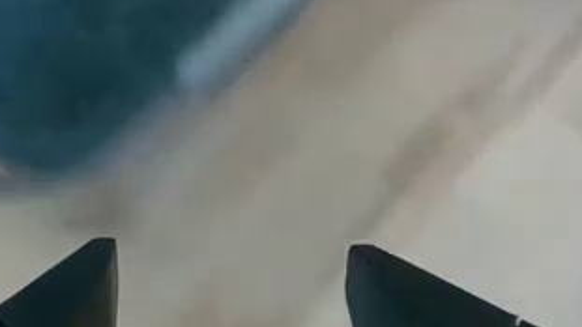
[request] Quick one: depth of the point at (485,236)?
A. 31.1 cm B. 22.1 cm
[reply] B
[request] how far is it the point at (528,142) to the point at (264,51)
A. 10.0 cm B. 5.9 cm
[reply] A
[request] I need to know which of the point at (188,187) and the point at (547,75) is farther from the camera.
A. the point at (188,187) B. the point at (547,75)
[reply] B
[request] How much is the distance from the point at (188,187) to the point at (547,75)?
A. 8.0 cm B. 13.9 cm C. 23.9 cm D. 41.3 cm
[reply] B
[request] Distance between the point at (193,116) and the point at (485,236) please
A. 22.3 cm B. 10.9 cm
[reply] B
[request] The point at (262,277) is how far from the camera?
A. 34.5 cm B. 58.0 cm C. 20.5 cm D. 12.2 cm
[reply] C
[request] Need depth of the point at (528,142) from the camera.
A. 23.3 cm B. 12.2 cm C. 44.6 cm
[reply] A
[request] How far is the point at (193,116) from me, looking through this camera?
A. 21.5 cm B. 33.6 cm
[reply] A
